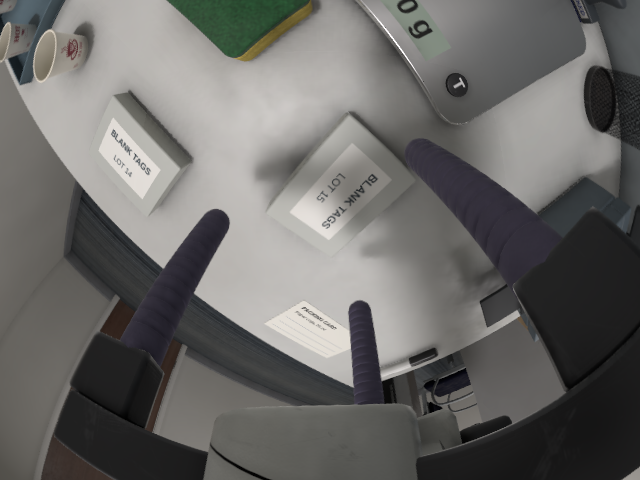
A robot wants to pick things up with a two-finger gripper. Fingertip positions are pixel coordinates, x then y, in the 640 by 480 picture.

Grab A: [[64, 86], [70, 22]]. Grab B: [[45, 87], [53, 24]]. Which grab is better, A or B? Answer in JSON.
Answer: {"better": "A", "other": "misses"}

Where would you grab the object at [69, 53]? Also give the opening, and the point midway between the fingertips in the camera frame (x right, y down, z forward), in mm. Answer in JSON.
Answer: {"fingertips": [[62, 88], [74, 19]], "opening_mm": 73, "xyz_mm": [-243, -179, 82]}

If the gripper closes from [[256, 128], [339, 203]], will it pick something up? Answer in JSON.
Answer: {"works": false, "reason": "finger_hits_object"}

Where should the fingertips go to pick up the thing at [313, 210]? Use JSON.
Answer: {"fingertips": [[293, 151], [376, 219]]}

